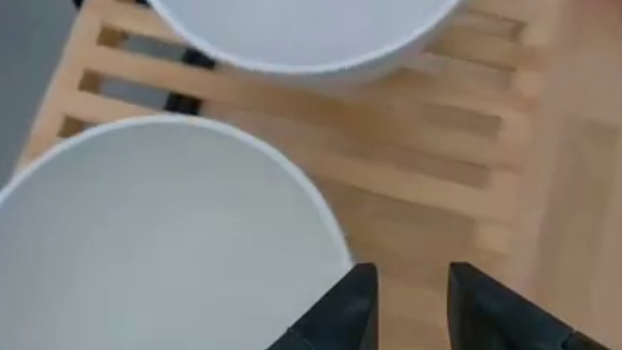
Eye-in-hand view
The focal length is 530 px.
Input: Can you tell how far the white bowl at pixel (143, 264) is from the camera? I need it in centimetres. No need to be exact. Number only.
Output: 21
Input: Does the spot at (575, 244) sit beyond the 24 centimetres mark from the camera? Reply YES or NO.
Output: YES
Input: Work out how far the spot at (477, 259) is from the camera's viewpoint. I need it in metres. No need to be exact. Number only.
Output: 0.24
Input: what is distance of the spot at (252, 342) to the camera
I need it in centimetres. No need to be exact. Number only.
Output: 21
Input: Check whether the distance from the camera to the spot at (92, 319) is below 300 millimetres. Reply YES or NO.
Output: YES
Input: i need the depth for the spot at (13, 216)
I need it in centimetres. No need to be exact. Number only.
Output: 20
